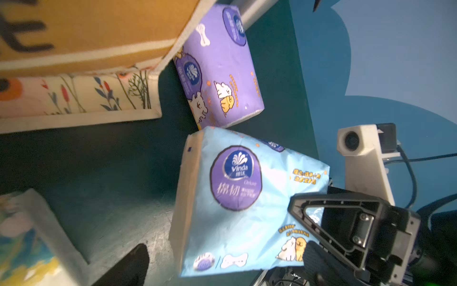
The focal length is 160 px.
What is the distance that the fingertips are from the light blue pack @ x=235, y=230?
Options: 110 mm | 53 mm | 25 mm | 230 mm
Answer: 25 mm
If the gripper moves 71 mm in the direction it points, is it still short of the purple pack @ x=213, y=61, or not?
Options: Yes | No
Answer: Yes
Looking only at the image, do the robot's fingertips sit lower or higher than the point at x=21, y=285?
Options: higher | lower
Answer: higher
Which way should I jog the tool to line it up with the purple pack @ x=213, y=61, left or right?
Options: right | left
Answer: left
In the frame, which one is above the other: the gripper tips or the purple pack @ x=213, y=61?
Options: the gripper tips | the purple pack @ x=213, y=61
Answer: the purple pack @ x=213, y=61
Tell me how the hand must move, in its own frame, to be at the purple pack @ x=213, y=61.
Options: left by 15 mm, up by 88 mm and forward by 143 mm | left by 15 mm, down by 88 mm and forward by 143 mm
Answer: left by 15 mm, up by 88 mm and forward by 143 mm
